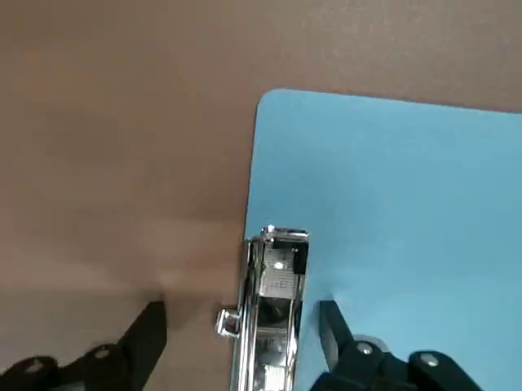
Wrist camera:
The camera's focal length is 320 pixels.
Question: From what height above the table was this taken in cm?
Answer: 14.1

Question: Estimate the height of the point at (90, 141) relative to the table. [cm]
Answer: 0.0

